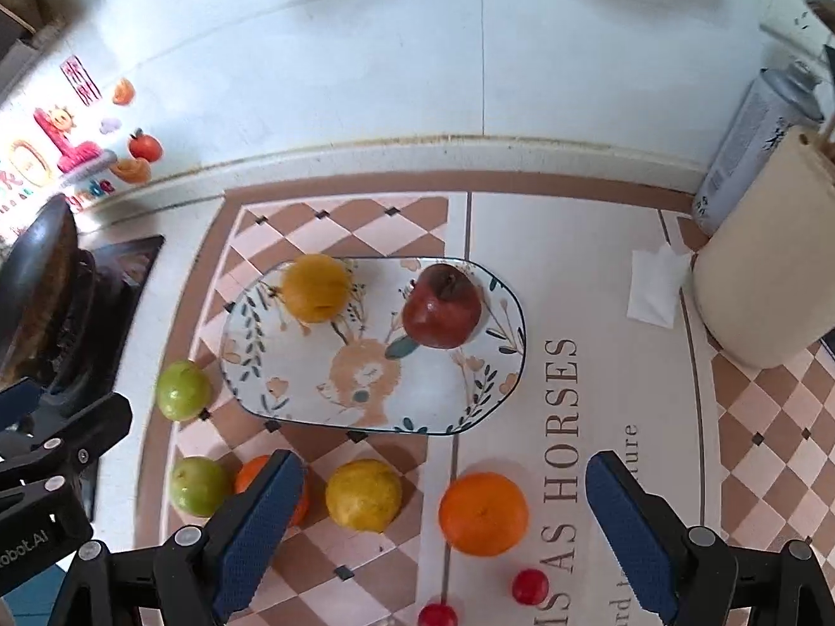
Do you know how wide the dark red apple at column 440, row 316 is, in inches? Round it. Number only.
2
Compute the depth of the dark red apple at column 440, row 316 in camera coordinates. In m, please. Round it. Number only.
0.29
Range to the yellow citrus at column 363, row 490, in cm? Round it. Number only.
25
